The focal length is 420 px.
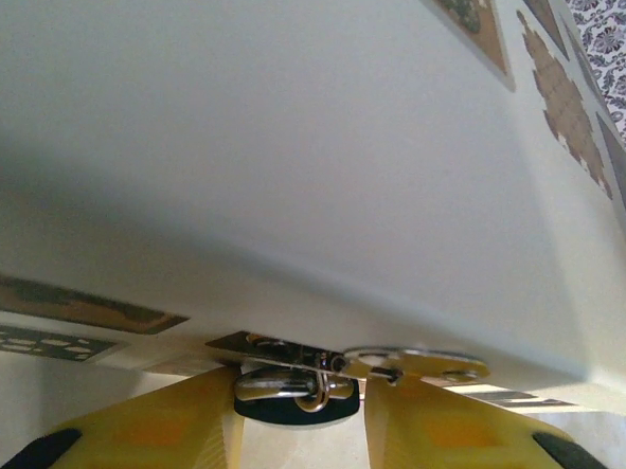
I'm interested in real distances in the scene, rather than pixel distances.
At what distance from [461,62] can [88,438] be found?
80 millimetres

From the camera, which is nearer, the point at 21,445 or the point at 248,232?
the point at 248,232

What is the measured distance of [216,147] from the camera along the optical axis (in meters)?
0.03

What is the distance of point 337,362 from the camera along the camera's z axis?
0.07 metres

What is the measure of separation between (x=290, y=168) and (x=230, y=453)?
0.06 meters

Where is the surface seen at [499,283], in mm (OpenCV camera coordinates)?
(24, 6, 54)

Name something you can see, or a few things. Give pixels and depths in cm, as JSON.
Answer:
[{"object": "cream box", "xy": [287, 170], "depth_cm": 3.8}, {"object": "hasp", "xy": [287, 350], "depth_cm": 6.9}, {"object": "padlock", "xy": [293, 395], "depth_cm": 7.7}]

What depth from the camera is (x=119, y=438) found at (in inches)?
2.46

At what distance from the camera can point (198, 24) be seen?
0.04m

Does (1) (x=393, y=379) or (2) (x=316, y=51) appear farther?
(1) (x=393, y=379)

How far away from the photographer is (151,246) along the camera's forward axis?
33mm

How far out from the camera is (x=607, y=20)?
516mm

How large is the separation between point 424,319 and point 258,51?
3.2 cm

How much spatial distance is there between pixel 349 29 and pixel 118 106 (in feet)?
0.10

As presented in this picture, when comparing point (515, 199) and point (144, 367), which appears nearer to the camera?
point (515, 199)

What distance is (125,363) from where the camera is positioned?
0.09m

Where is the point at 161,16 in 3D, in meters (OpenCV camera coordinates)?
(-0.013, -0.018, 0.034)

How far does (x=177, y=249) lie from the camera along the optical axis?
3.4 centimetres
